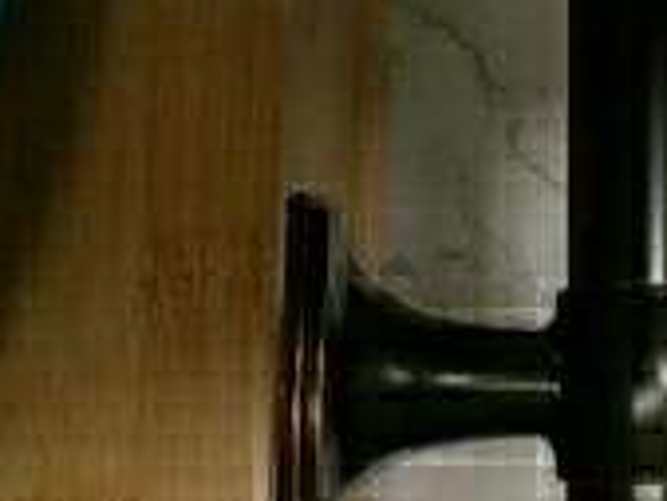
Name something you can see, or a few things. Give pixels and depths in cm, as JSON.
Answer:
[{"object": "bar", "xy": [641, 364], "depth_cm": 13.8}]

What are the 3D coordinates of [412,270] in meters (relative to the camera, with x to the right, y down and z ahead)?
(0.017, 0.004, 0.257)

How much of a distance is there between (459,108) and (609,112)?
4.60 inches

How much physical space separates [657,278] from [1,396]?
0.07 m

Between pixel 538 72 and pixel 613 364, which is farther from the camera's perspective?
pixel 538 72

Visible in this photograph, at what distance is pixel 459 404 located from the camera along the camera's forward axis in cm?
14.3

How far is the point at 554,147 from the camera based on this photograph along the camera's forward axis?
0.838 feet

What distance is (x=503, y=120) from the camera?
0.845ft

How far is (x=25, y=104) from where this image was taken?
0.14 metres

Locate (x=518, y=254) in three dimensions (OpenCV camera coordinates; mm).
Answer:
(39, 1, 254)

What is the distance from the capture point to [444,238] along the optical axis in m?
0.26

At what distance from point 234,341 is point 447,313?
0.409 ft

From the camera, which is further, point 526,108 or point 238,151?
point 526,108

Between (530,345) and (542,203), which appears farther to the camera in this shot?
(542,203)

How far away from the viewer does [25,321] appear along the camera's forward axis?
14.0cm

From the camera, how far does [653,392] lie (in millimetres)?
137

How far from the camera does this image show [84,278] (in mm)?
139
